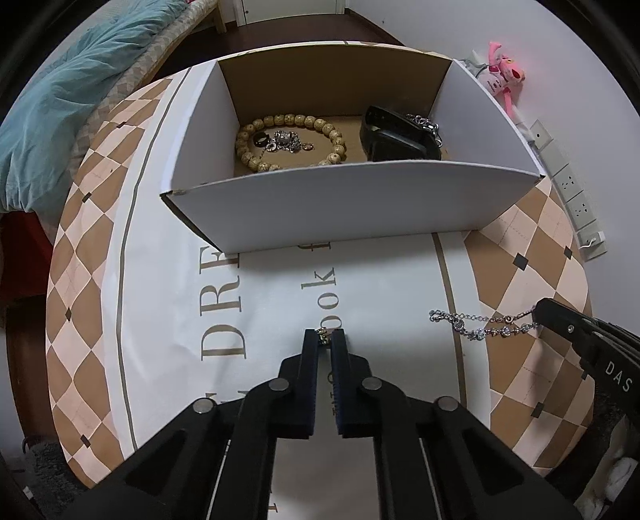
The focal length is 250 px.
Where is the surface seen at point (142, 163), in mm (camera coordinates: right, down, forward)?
(-169, -103, 169)

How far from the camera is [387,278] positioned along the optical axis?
0.14 meters

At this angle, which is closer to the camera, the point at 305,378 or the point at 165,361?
the point at 305,378

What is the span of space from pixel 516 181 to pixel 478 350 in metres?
0.10

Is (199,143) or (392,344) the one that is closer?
(199,143)

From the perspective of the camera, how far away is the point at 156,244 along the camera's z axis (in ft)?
0.48

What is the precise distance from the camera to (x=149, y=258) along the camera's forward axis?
0.14 m

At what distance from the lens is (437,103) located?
0.15m

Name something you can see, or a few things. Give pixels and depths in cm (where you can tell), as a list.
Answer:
- blue blanket (52, 112)
- black band (394, 138)
- open white cardboard box (343, 199): 10.0 cm
- tablecloth (168, 303): 13.5 cm
- wooden bead bracelet (279, 118)

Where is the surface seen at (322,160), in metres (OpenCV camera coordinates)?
(0.001, -0.075, 0.152)

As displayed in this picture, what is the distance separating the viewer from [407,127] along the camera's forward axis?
0.15m

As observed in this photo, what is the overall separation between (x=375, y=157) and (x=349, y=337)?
11.5cm

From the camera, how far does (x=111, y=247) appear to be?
0.15m

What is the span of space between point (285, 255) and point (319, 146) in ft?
0.29

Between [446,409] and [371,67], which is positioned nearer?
[446,409]

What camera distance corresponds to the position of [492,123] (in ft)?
0.35

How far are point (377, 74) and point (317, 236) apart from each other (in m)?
0.14

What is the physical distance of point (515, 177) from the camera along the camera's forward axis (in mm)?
84
